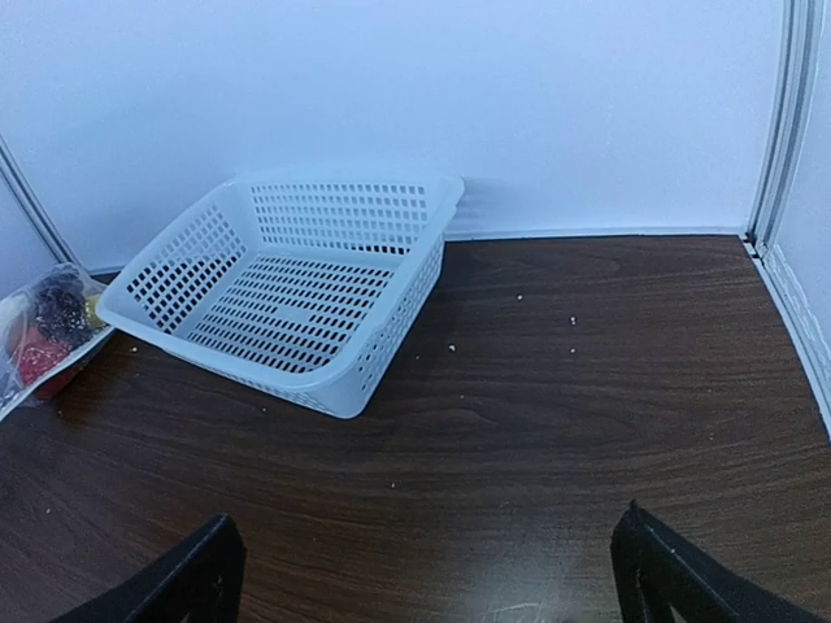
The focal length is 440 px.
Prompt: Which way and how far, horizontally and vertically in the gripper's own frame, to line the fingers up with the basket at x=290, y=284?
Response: left 15.7 centimetres and down 8.8 centimetres

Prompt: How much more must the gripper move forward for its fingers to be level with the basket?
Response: 40.8 centimetres

